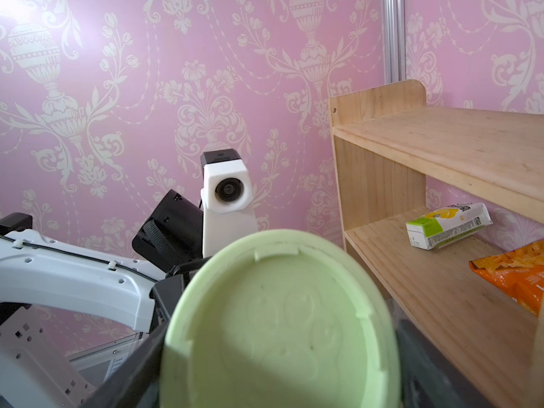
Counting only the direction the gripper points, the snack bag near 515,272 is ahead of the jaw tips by 19.7 cm.
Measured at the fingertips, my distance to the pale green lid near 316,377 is 1.8 cm.
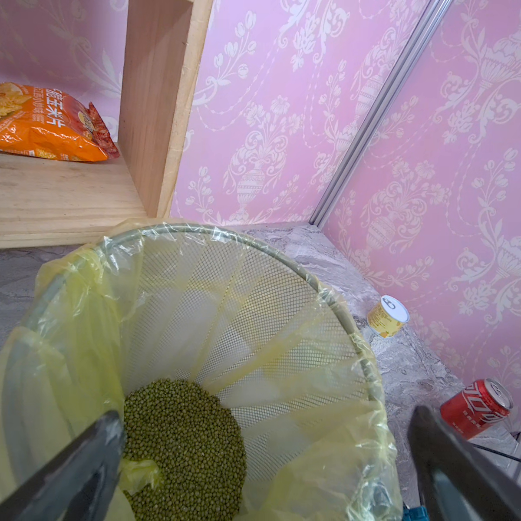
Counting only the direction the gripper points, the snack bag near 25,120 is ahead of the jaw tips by 27.8 cm.
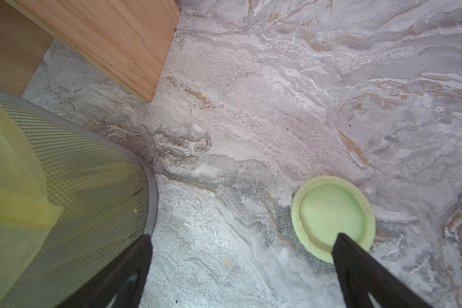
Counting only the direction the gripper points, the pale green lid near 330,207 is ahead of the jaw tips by 8.8 cm.
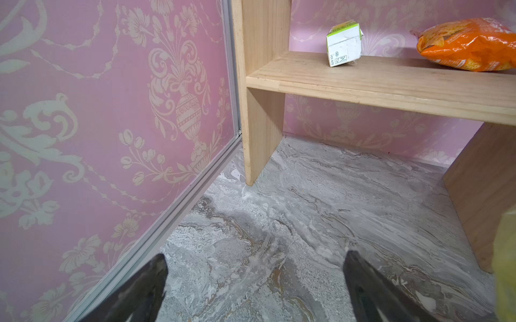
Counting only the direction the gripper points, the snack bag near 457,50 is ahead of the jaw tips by 20.5 cm.
